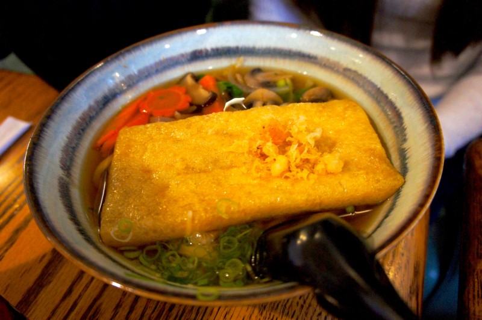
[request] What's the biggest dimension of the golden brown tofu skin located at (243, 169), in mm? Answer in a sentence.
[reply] Judging from the image, the golden brown tofu skin located at (243, 169) is about 128 mm long.
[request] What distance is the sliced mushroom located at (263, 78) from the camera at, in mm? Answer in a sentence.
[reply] Looking through the camera, the sliced mushroom located at (263, 78) is about 254 mm away.
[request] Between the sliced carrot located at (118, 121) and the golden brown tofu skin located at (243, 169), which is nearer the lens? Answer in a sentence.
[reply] Of the golden brown tofu skin located at (243, 169) and the sliced carrot located at (118, 121), nearest the camera position is the golden brown tofu skin.
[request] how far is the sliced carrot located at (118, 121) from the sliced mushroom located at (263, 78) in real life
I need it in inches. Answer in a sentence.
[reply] The segment joining the sliced mushroom located at (263, 78) and the sliced carrot located at (118, 121) has a length of 3.6 in.
